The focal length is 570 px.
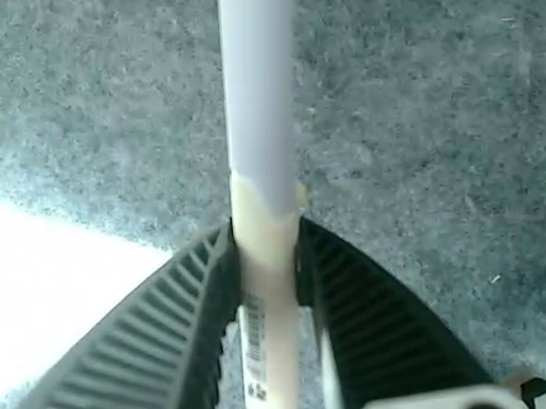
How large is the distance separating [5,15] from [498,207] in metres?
0.238

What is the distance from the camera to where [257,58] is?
4.02 inches

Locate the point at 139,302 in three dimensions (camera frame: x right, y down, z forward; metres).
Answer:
(-0.024, 0.017, 0.106)

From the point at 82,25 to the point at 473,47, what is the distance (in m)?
0.171

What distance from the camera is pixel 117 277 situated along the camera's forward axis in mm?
276

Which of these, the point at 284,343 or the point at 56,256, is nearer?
the point at 284,343

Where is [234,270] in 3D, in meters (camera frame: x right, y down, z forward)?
(-0.008, 0.014, 0.124)

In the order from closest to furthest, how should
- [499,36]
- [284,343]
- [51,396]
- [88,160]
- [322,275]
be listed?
[51,396] < [322,275] < [284,343] < [499,36] < [88,160]

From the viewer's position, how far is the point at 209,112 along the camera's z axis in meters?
0.252

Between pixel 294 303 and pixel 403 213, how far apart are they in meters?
0.120

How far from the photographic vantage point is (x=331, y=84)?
0.778 ft

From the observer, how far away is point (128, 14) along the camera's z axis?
9.97 inches

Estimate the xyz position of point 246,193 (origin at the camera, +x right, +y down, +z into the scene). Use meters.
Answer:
(-0.005, -0.002, 0.117)

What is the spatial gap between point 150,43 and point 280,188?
0.162m

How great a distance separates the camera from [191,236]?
262 mm

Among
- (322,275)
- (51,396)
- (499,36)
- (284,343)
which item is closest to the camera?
(51,396)

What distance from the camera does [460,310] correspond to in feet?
0.793

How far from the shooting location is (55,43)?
0.869 feet

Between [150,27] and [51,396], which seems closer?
[51,396]

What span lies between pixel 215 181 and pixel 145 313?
0.156 meters

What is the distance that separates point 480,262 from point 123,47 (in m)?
0.181

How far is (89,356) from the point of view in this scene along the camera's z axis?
9.4 centimetres

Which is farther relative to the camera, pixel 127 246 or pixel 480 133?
pixel 127 246
